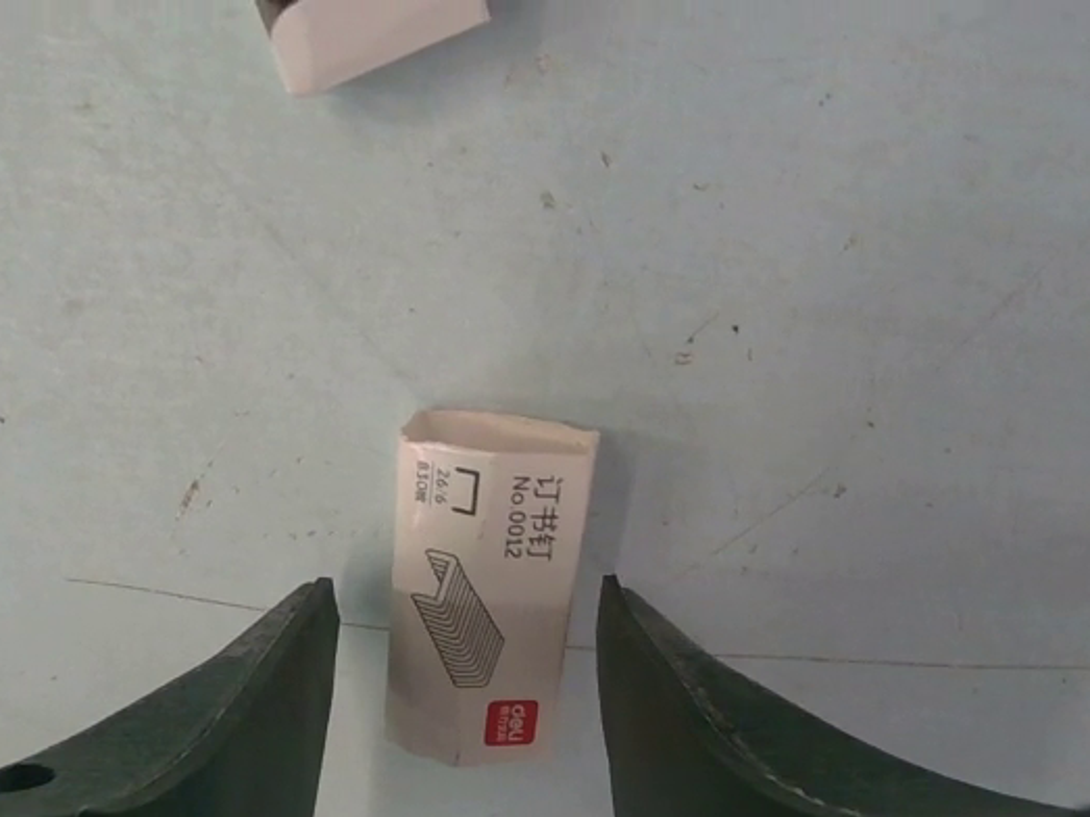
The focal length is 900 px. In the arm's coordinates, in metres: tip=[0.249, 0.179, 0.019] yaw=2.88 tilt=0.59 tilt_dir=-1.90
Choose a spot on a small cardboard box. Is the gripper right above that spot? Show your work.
Small cardboard box: pixel (492, 467)
Spot straight below the gripper: (462, 602)
Gap right in the image ≈ 0.004 m
Gap up in the image ≈ 0.026 m
Image right, in the arm's axes = (cos(yaw), sin(yaw)) = (cos(2.88), sin(2.88)) = (-0.966, 0.259)
Image up, in the arm's axes = (-sin(yaw), cos(yaw)) = (-0.259, -0.966)
Move = gap right × image right + gap up × image up = 0.004 × (-0.966, 0.259) + 0.026 × (-0.259, -0.966) = (-0.011, -0.024) m
Goal = tip + move = (0.249, 0.179) + (-0.011, -0.024) = (0.238, 0.155) m
Distance to move = √((-0.011)² + (-0.024)²) = 0.026 m
Lined up (within 0.02 m)? 0.026 ≥ 0.02, so no
